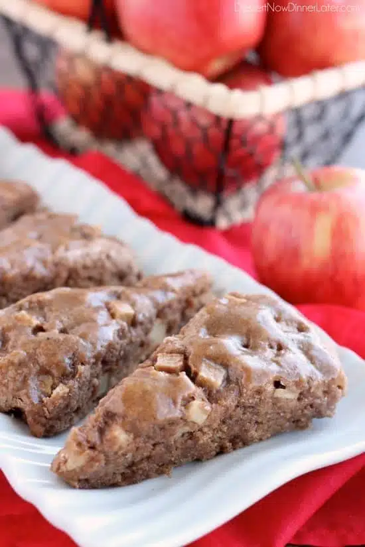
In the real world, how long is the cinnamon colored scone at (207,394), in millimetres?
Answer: 111 mm
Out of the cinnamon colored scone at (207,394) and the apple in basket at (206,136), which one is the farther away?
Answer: the apple in basket
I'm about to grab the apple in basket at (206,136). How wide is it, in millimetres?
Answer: 74 mm
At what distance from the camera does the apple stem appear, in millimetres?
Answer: 519 mm
